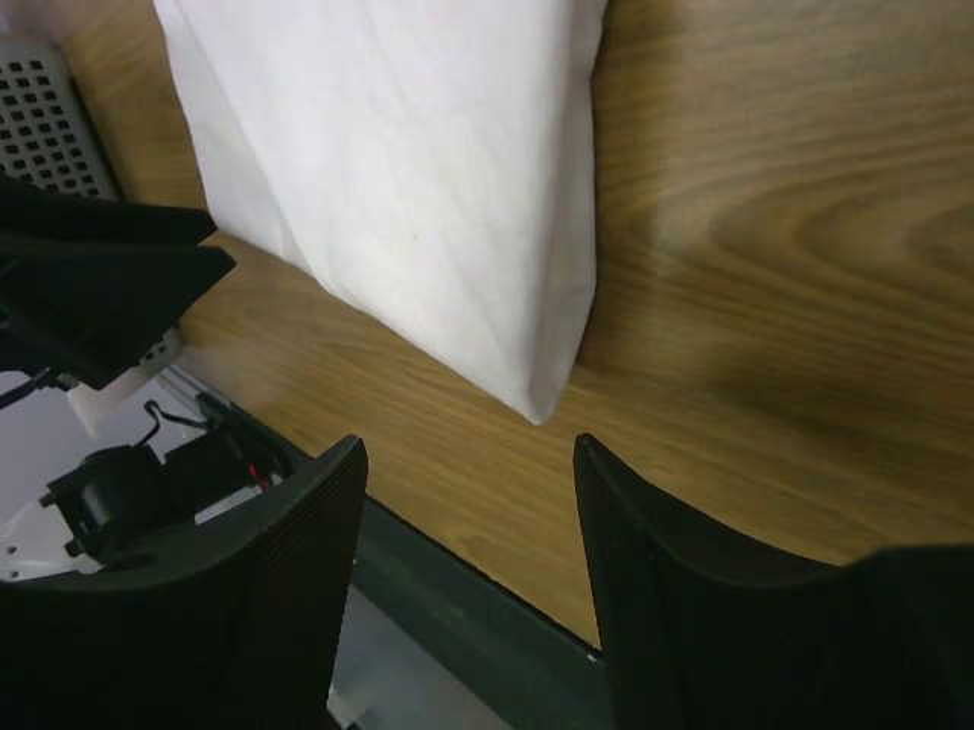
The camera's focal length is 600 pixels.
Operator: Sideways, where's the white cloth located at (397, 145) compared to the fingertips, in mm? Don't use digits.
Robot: Twenty millimetres to the left
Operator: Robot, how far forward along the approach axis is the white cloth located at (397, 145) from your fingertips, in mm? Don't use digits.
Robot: Seventy-seven millimetres
